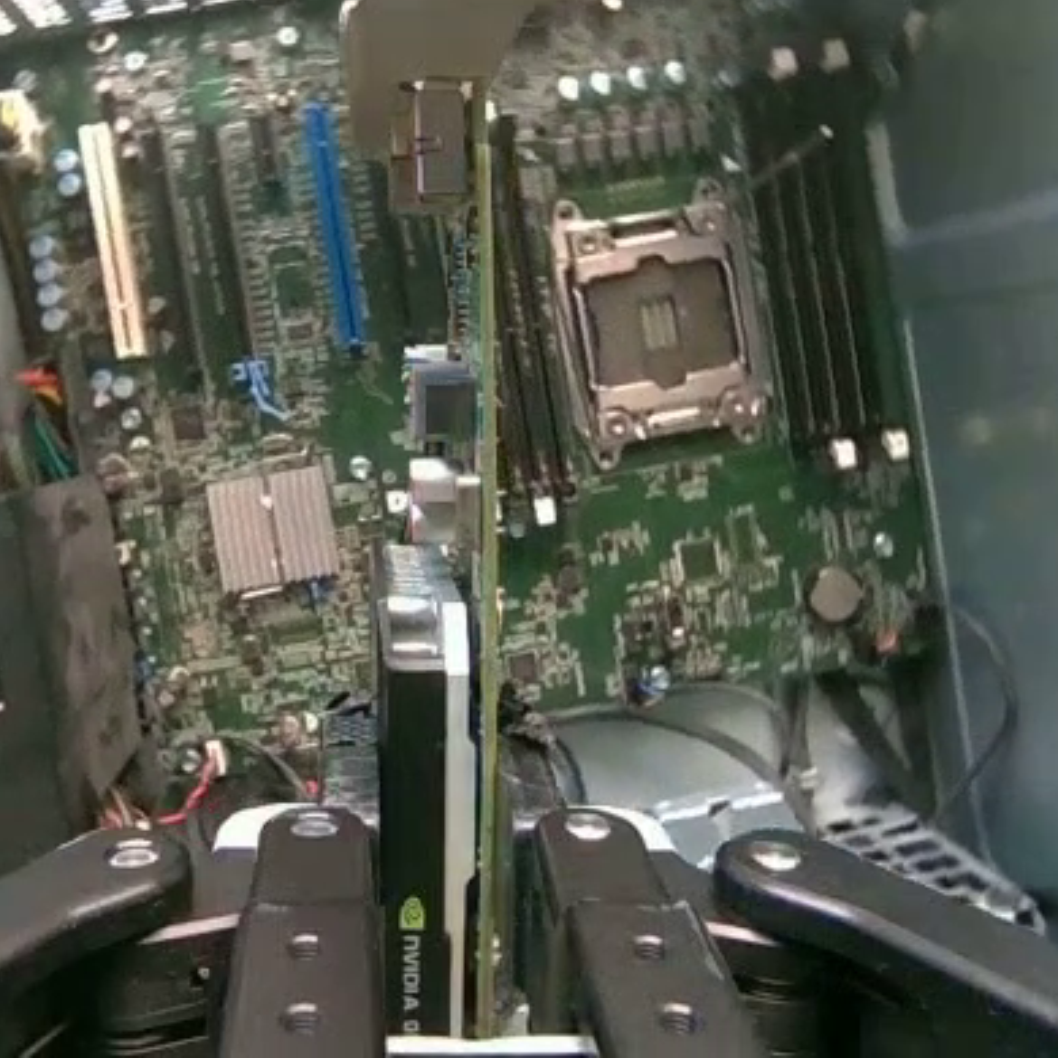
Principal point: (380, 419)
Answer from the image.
Q1. Using a camera-centered coordinate system with x right, y down, z forward, where is the CPU socket, in cm?
A1. (10.5, -4.3, 40.6)

